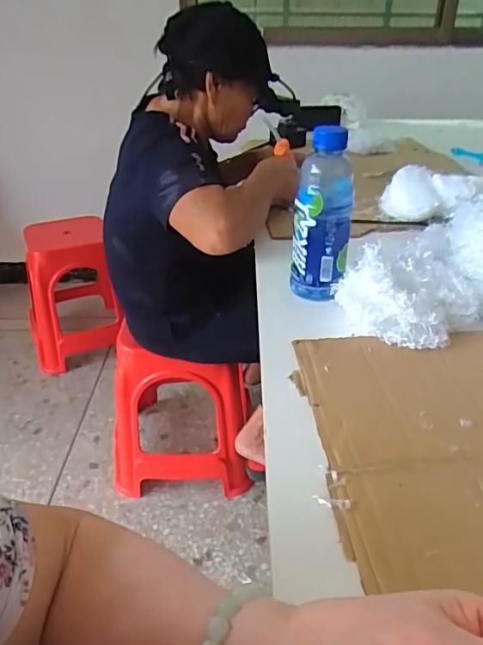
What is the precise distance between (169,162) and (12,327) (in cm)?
170.2

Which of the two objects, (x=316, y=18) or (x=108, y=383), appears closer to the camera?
(x=108, y=383)

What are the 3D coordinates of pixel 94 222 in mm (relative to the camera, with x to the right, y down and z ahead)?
(-556, -380, 1896)

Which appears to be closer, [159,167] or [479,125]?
[159,167]

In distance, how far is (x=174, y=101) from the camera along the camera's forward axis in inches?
37.80

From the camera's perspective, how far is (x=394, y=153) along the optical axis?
4.601ft

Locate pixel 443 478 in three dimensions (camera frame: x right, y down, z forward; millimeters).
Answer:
(164, 127, 407)

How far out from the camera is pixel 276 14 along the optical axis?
8.151ft

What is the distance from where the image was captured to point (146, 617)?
0.248 metres

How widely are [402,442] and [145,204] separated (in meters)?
0.639

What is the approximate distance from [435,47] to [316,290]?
2.246 metres

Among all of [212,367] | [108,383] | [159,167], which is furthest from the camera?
[108,383]

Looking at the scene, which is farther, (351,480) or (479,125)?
(479,125)

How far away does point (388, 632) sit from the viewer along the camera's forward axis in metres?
0.196

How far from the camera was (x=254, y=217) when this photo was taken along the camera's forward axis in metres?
0.751

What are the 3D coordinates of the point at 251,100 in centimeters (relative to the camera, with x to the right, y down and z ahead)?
(2.1, -46.3, 104.2)

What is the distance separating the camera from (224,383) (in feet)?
4.197

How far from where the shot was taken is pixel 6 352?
6.642ft

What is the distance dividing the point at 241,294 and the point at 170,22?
539 mm

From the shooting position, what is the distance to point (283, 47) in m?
2.281

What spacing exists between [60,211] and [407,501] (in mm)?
2176

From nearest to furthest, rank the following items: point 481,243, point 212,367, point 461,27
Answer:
point 481,243, point 212,367, point 461,27

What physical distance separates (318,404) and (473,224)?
346mm
